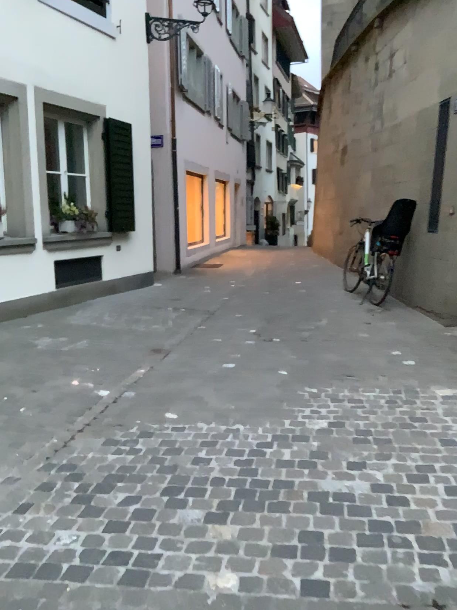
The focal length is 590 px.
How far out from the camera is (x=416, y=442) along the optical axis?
3.18m

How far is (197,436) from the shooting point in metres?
3.39

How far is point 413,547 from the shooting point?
2225 millimetres

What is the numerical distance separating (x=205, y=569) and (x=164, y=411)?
1.71 meters

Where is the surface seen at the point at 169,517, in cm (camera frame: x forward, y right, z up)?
(252, -25, -91)

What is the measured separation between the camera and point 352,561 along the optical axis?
2158 millimetres

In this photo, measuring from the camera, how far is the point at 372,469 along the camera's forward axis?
2877 mm

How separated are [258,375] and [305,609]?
2642mm

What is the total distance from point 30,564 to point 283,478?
1.19 metres

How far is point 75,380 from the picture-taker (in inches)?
174

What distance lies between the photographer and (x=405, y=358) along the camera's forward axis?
15.8 ft

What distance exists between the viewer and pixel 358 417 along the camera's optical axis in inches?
141

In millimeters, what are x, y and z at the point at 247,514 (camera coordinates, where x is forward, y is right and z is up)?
(2524, 80, -895)

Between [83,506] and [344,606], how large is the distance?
1246mm

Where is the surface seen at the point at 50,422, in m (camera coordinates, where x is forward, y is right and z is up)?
(3.63, -1.09, -0.72)

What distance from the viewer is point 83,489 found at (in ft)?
9.13
